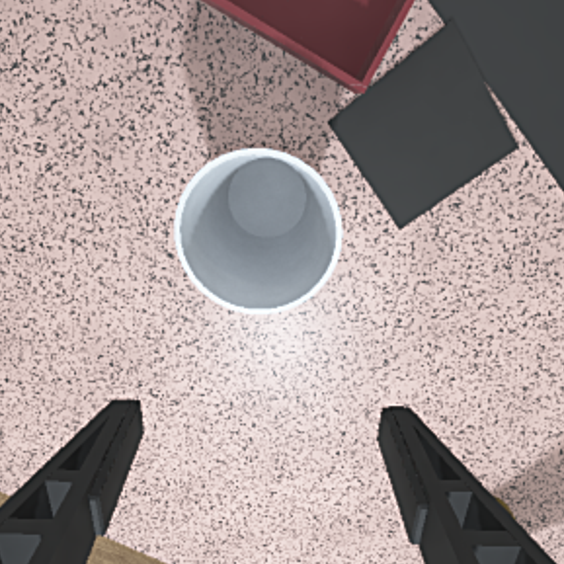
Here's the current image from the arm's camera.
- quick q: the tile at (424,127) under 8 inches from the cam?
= No
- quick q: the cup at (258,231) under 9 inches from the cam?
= No
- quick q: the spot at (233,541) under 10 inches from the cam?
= No
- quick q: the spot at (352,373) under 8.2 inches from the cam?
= No
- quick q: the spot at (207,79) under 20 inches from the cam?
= Yes
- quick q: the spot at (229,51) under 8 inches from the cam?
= No
